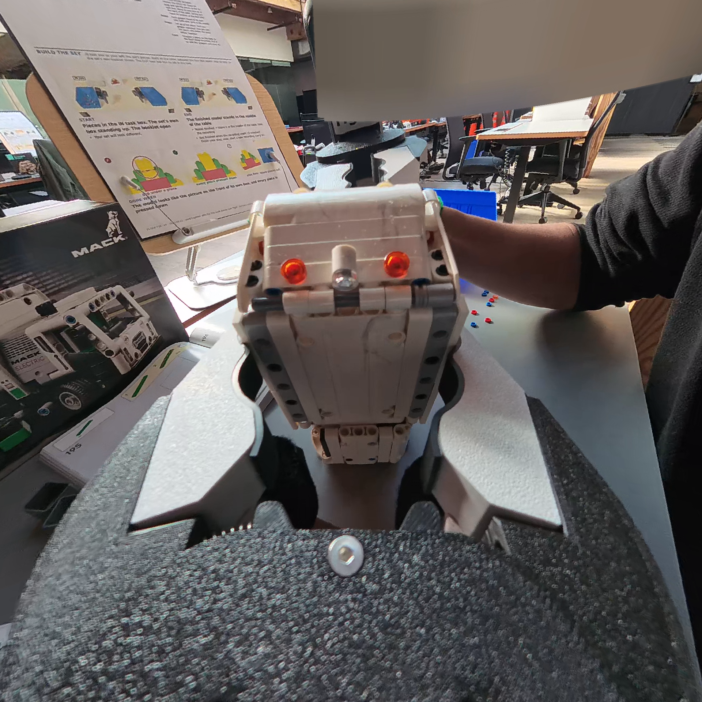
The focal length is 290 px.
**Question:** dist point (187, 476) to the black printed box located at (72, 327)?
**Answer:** Approximately 0.350 m.

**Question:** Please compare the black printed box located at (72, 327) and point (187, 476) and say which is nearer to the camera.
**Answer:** Point (187, 476).

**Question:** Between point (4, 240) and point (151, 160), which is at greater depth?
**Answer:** Point (151, 160).

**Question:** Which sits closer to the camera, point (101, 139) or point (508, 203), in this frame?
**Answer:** Point (101, 139).

